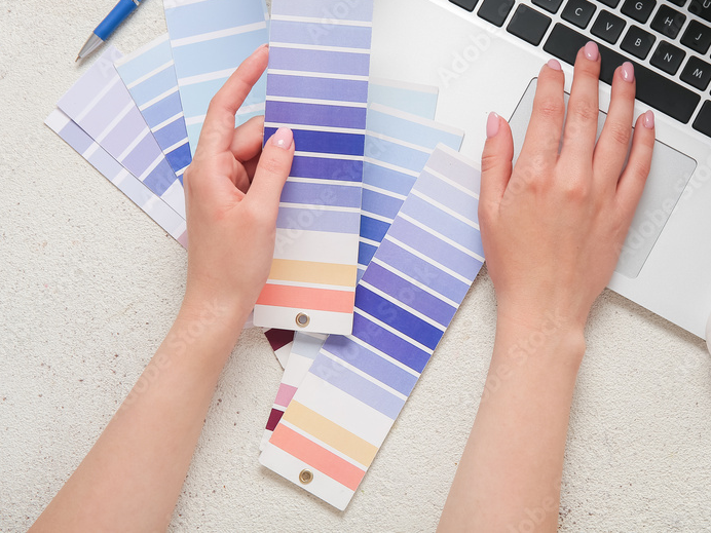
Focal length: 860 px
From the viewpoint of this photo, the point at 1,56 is 543 mm away.
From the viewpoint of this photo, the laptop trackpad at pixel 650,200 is 496 mm away.
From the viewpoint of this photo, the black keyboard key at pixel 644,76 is 492 mm away.
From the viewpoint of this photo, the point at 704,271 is 485 mm away.
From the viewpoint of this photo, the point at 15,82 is 541 mm away.
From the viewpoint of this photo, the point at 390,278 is 501 mm away.
